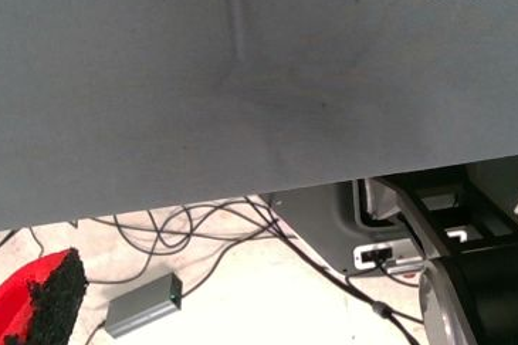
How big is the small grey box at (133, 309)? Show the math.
True size: about 21.5 cm
Edges: (107, 321), (181, 288)
Size in the image = sqrt((181 - 107)^2 + (321 - 288)^2) = 81 px
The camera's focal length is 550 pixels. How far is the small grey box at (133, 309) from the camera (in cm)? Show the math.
Depth = focal length * true size / size in the image = 550 * 21.5 / 81 = 146.0 cm
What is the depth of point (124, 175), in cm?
24.0
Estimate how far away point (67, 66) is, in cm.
21.3
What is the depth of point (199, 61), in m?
0.216
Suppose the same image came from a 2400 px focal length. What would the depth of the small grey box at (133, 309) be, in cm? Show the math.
Depth = focal length * true size / size in the image = 2400 * 21.5 / 81 = 637.0 cm
